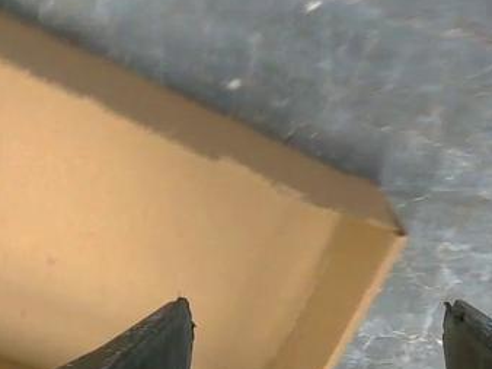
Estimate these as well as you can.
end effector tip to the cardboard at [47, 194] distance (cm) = 20.1
